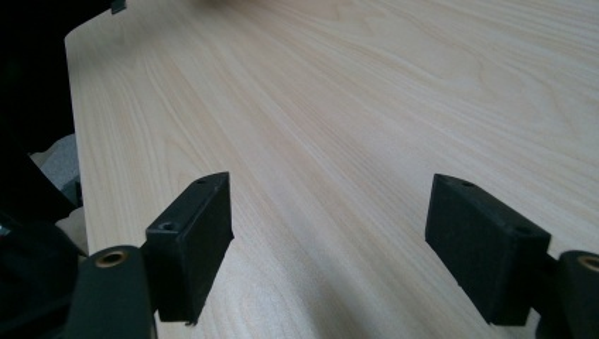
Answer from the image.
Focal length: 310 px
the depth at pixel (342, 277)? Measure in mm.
~132 millimetres

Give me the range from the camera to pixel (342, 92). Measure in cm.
~19.9 centimetres

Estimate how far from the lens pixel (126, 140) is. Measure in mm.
~236 millimetres

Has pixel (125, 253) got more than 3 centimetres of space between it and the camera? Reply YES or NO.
YES

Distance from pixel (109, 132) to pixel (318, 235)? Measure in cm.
~20.5 centimetres

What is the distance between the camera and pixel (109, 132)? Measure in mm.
~250 millimetres

